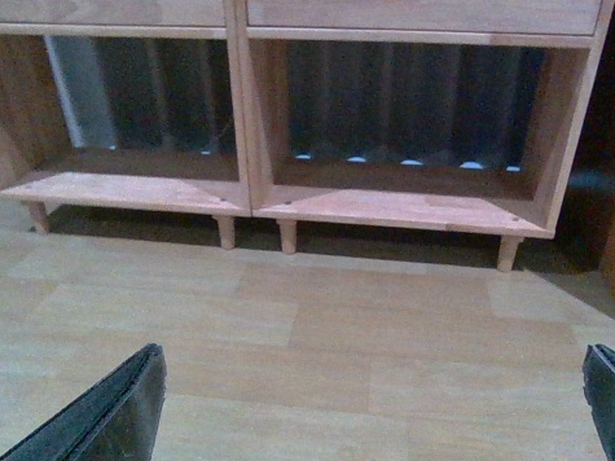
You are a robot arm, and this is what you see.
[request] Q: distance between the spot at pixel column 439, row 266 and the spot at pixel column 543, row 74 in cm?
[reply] 44.6
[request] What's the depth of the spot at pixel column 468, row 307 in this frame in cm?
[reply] 93.4
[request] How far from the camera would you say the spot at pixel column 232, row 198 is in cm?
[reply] 115.6
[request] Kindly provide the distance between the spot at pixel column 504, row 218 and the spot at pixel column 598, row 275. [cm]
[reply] 21.7
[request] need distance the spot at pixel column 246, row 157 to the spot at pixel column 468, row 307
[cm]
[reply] 51.8
